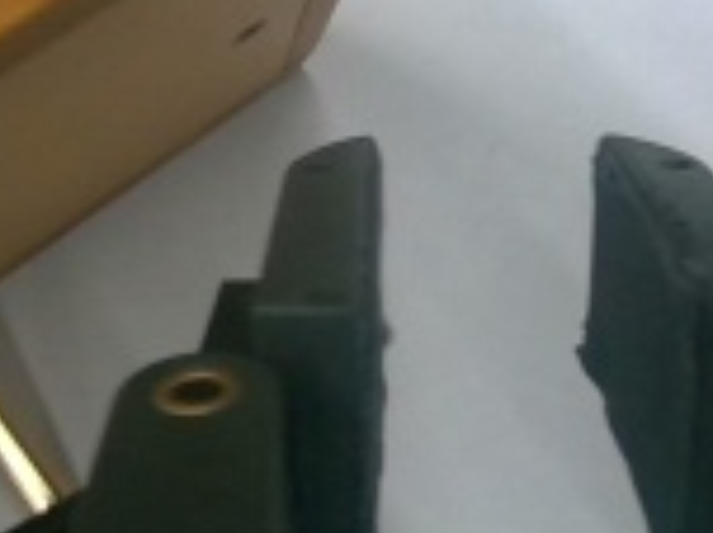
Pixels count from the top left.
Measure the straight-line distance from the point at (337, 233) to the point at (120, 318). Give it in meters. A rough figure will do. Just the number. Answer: 0.11
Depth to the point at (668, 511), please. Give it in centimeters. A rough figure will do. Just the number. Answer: 8
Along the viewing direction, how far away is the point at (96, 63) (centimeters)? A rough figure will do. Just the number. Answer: 11
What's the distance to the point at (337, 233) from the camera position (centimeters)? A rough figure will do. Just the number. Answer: 9
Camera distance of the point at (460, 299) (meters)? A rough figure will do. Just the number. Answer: 0.19
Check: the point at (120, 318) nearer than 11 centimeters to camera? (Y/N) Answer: N.
